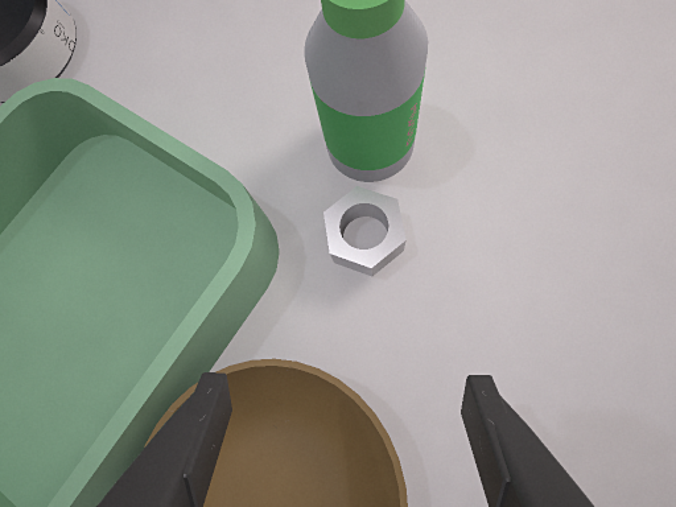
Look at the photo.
Compared with the jaws, the tray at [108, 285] is off to the left.
For the fingertips to be even with the bottle, the arm must advance 8.6 centimetres.
The forward offset of the surface at [383, 497] from the gripper's fingertips along the approach axis is 2.6 centimetres.
